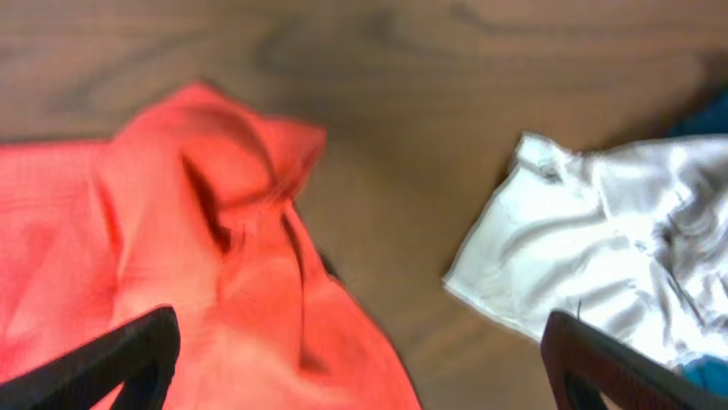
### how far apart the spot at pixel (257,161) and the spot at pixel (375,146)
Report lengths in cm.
9.1 cm

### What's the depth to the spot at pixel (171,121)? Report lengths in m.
0.232 m

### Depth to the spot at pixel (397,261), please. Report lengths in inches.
11.0 in

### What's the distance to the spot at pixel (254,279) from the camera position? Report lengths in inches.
9.7 in

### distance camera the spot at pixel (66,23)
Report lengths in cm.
25.6 cm

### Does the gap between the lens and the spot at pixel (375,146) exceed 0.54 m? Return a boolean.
false

